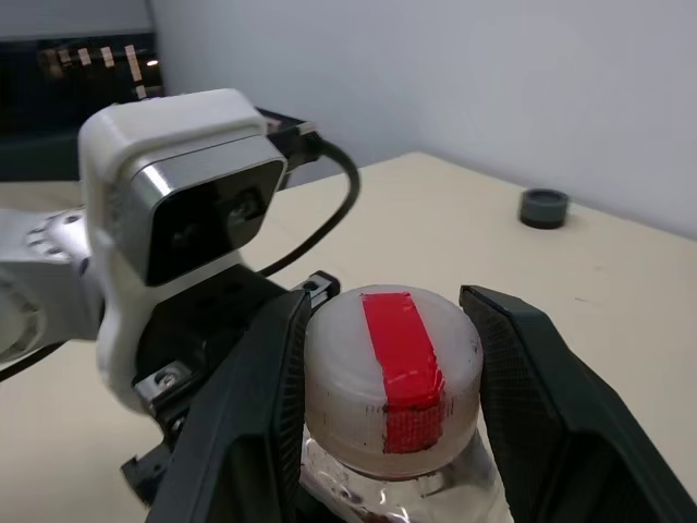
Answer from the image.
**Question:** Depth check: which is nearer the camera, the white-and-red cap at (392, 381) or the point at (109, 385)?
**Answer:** the white-and-red cap at (392, 381)

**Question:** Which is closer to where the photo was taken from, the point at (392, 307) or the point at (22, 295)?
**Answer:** the point at (392, 307)

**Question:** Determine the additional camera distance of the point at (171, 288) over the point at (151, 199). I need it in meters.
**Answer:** approx. 0.044 meters

